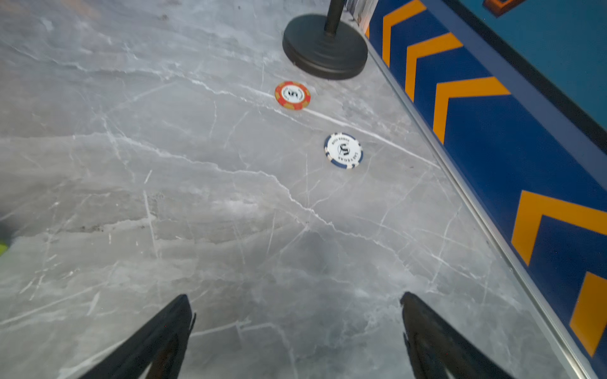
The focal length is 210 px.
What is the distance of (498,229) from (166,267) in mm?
358

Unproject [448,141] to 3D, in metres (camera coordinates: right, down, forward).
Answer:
(0.217, -0.058, 0.304)

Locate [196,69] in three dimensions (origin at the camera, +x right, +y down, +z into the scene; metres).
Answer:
(-0.112, -0.120, 0.238)

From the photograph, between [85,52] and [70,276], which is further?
[85,52]

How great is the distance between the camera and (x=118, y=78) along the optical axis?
21.4 cm

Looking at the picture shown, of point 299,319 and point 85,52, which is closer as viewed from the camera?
point 299,319

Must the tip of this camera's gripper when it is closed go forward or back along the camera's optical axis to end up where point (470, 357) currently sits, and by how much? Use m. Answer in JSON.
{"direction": "back", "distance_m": 0.035}

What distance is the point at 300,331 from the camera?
0.460ft

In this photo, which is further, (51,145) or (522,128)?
(522,128)

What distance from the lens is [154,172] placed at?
0.567ft

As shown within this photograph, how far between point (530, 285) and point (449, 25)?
0.30 metres

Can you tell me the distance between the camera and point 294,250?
163 millimetres

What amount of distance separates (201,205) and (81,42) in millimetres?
232

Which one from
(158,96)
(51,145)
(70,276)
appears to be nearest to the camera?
(70,276)

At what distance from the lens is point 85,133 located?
0.18m

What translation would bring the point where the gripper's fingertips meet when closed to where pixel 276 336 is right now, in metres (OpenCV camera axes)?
(-0.014, 0.040, 0.042)

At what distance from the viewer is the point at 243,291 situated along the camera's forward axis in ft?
0.48

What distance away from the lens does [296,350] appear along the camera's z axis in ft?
0.44

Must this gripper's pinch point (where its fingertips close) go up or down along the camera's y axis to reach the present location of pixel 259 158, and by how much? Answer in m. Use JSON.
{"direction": "up", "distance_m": 0.074}

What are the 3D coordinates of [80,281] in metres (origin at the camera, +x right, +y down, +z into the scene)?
(-0.135, 0.056, 0.132)

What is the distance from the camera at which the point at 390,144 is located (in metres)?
0.23

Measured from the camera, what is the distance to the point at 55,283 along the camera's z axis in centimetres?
13.0

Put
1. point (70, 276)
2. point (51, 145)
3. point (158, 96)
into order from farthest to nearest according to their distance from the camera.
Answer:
point (158, 96), point (51, 145), point (70, 276)

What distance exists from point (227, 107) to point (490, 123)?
0.30 metres

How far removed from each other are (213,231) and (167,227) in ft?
0.11

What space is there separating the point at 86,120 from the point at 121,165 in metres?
0.06

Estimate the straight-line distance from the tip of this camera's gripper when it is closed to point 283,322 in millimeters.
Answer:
58
